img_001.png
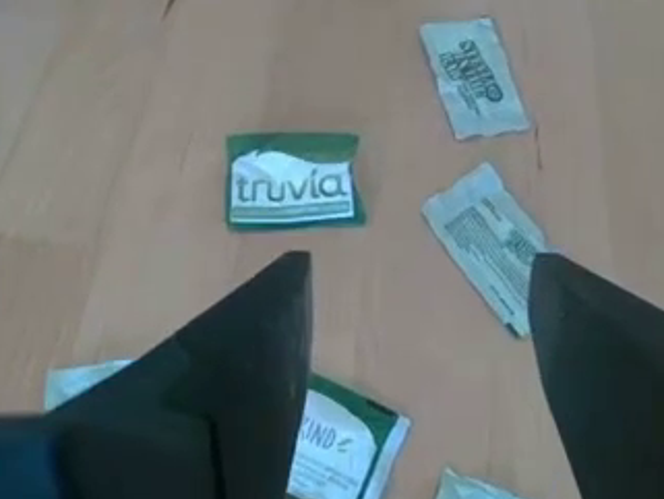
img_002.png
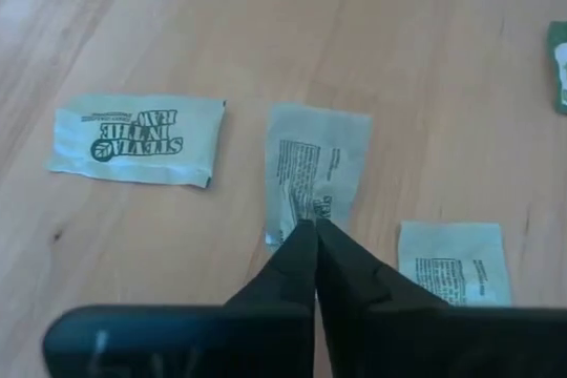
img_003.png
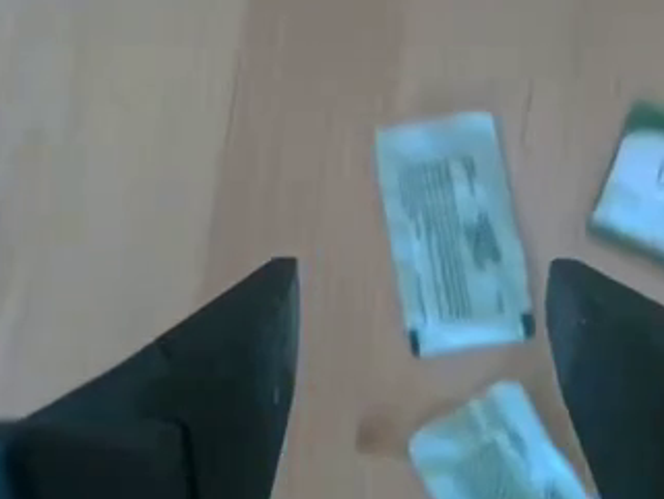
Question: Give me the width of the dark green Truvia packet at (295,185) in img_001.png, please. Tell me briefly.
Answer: My estimate is 49 millimeters.

